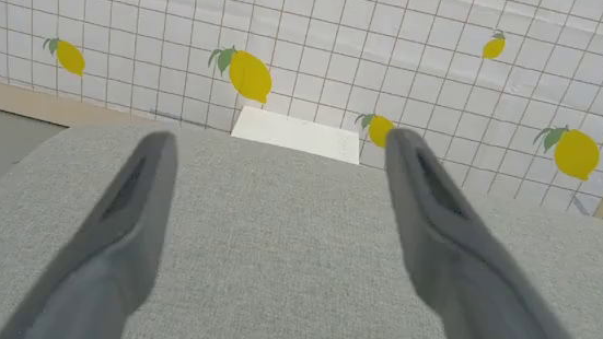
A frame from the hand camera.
In this image, pixel (558, 163) is behind pixel (184, 201) by roughly 58.0 cm.
From the camera's viewpoint, the farther of pixel (225, 337) and pixel (14, 26) is pixel (14, 26).
Of pixel (111, 9) and pixel (22, 245), nearest the camera position is pixel (22, 245).
Seen from the camera, pixel (170, 57) lies at a depth of 90.4 cm.
